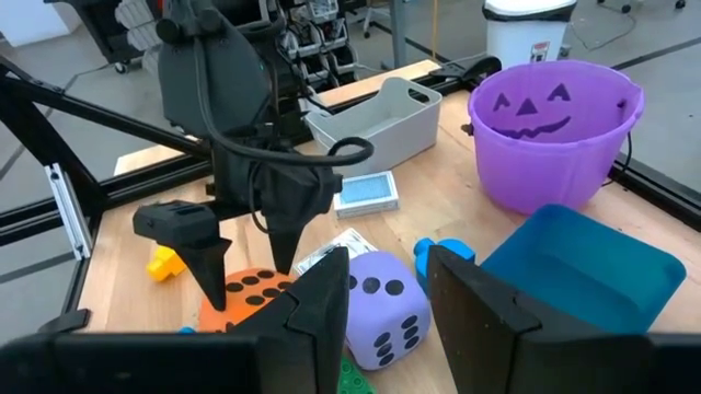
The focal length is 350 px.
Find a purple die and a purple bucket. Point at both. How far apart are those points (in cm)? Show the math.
Purple die: at (388, 304), depth ≈ 30.3 cm
Purple bucket: at (555, 109), depth ≈ 48.2 cm
Offset across the image ≈ 32.8 cm
Depth offset = 48.2 − 30.3 = 17.9 cm
Total distance = √(offset across the image² + depth offset²) = √(32.8² + 17.9²) = 37.4 cm
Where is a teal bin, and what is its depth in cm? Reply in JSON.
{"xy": [607, 278], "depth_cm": 36.1}
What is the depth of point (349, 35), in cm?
355.0
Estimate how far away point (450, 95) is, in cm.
72.0
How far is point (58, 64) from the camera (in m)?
4.132
